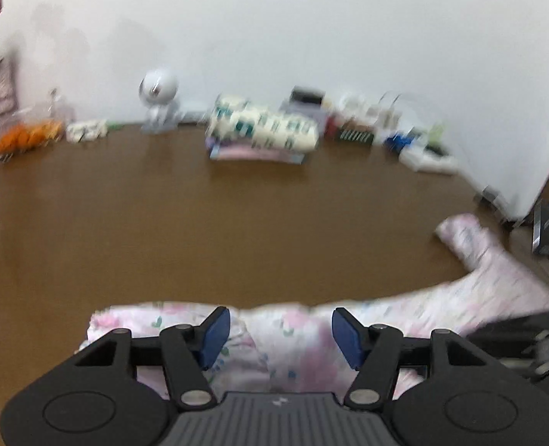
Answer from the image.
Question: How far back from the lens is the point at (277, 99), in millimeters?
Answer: The camera is 660 mm from the point at (277, 99).

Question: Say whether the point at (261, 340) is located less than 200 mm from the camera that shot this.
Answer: yes

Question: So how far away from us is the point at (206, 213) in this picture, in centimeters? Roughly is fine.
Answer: The depth is 32 cm.

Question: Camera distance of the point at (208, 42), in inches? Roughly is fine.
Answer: The point at (208, 42) sits about 22 in away.

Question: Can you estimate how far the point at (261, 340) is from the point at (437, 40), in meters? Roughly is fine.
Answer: Around 0.84 m.

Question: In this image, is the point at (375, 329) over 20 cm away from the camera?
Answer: no

